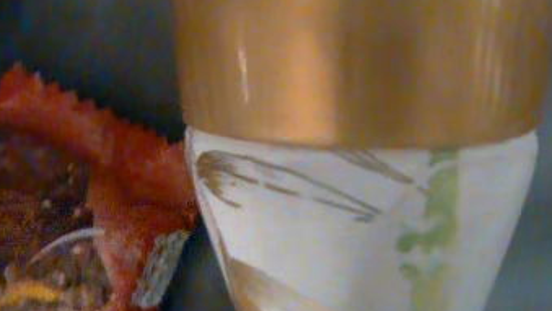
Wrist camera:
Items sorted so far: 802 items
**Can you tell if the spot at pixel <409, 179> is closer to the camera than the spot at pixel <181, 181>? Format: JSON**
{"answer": true}

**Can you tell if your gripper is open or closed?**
No, the gripper isn't visible

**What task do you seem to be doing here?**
Unclear, perhaps handling packaged items

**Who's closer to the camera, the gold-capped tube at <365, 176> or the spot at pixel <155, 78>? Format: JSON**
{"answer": "gold-capped tube at <365, 176>"}

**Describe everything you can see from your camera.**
A white container with a shiny gold or copper-coloured cap fills much of the view, with brown markings and a green stripe on its body. To its left is a red package with a jagged, zigzag edge. The background is dark grey and the picture is blurry.

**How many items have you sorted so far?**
I have sorted 802 items so far.

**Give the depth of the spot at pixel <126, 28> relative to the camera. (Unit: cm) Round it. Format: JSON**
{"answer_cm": 12}

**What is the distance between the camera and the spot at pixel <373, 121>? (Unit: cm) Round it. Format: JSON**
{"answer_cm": 8}

